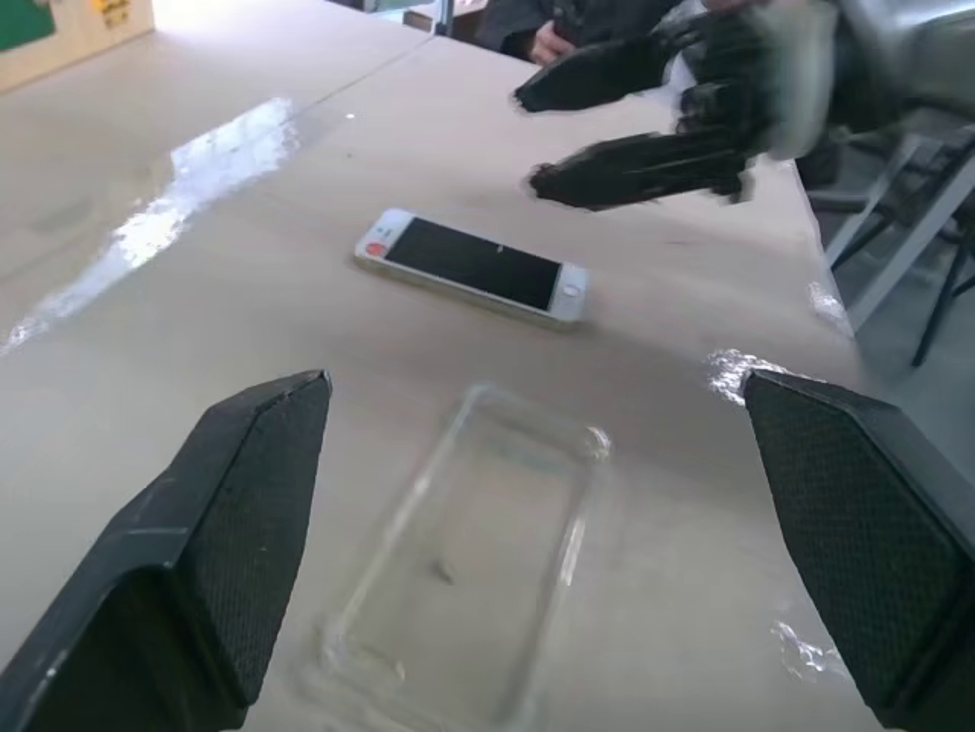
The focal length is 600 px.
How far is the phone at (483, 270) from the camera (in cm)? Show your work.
Actual span ≈ 12.2 cm
Endpoints: (366, 233), (585, 304)
Span in pixels = √((585 − 366)² + (304 − 233)²) = 230 px
Distance = focal length × actual span ÷ span in pixels = 600 × 12.2 ÷ 230 = 31.8 cm
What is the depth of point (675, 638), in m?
0.19
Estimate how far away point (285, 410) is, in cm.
8.1
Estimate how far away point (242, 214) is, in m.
0.32
